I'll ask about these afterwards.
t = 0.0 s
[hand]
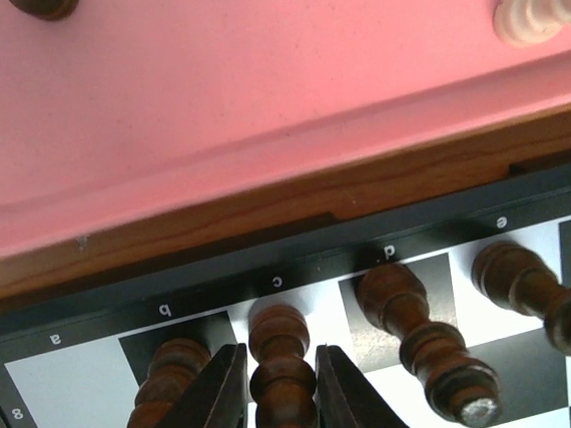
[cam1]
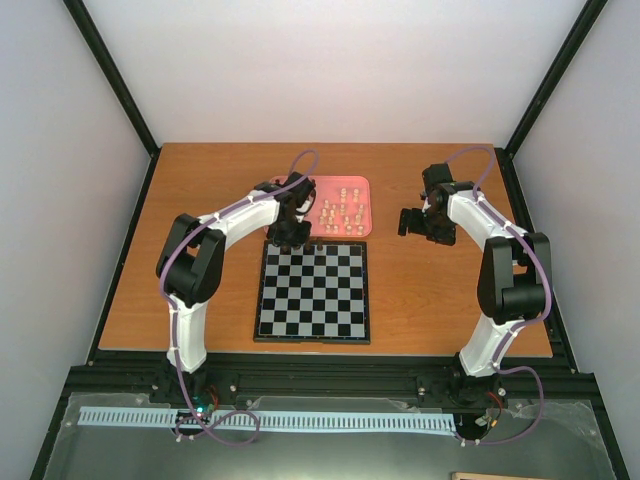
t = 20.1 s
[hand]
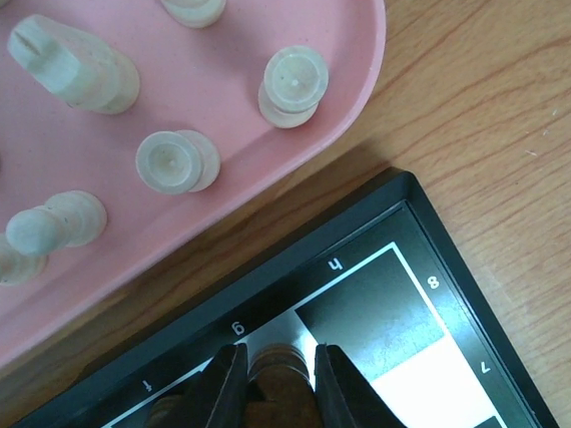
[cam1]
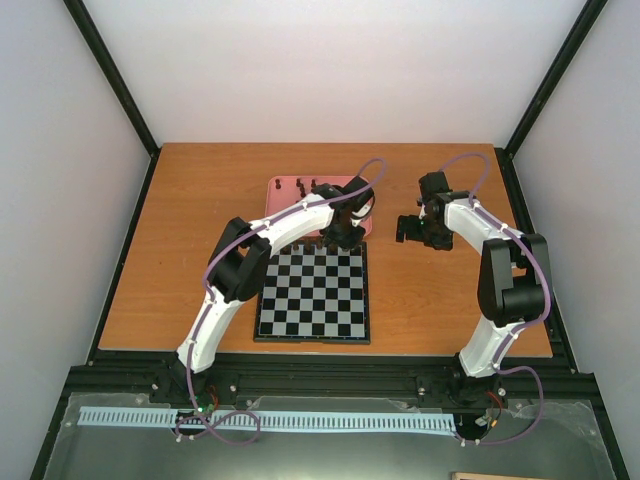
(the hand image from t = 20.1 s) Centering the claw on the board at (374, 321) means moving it 2.6cm right and 0.2cm up.
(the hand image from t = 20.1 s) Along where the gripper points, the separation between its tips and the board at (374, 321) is 1.6cm.
